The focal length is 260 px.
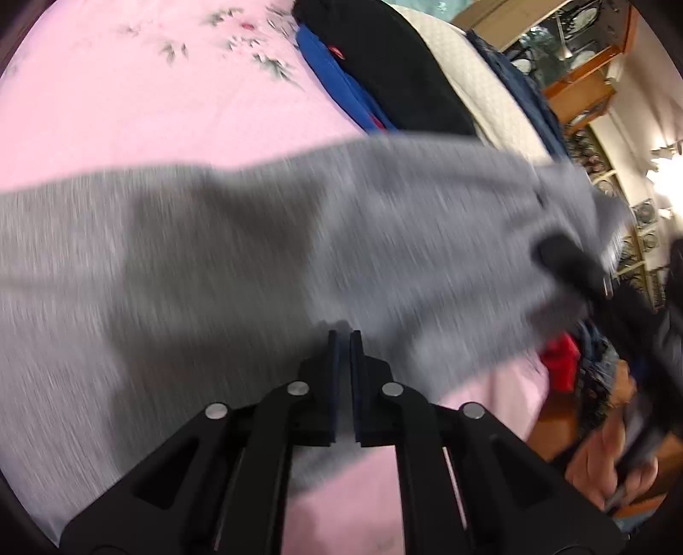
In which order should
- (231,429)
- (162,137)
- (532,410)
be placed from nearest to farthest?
(231,429) < (162,137) < (532,410)

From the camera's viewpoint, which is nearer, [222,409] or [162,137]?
[222,409]

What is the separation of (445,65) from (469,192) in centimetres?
40.6

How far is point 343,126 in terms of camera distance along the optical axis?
212 millimetres

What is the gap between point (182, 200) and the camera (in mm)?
110

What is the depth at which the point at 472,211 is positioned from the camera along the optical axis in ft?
0.419

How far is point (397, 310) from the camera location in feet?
0.438

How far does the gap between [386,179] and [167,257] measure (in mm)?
117

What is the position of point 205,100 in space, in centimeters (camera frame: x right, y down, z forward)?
(-9.8, -12.4, 14.2)

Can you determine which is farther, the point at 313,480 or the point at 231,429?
the point at 313,480

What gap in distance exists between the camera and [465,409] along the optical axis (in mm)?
64

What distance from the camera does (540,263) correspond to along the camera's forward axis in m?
0.119

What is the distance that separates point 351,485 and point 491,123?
51.6cm

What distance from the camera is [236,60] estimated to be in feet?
0.542

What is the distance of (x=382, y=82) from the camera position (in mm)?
223

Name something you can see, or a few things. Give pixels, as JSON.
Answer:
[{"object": "pink bedspread", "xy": [128, 106]}]

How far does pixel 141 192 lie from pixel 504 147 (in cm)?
49.6

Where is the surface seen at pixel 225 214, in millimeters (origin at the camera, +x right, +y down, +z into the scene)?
(-57, -28, 119)
